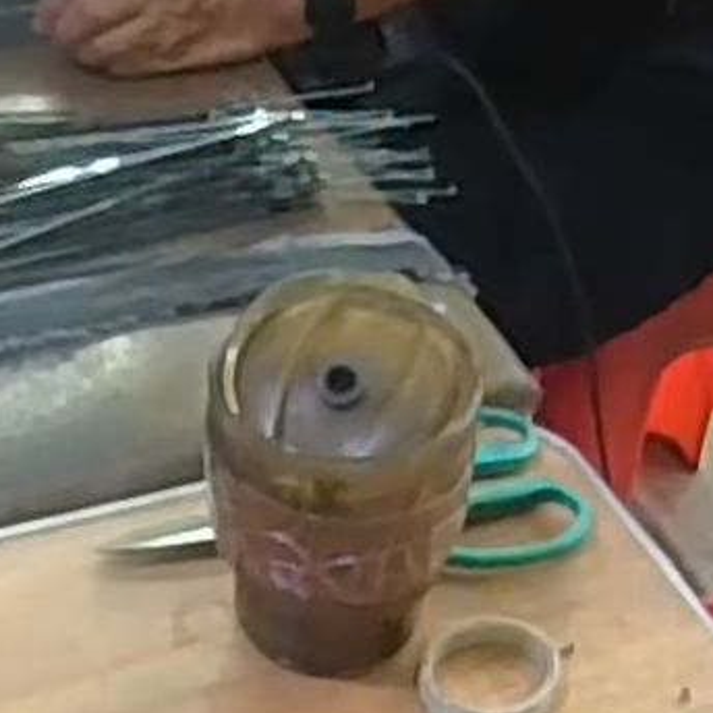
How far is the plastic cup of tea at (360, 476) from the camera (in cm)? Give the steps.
Edges: (340, 274), (340, 678)
Actual size: about 13.5 cm
Size in the image = 678 - 274 = 404 px
Focal length: about 1510 px
Distance = focal length * actual size / size in the image = 1510 * 13.5 / 404 = 50.5 cm
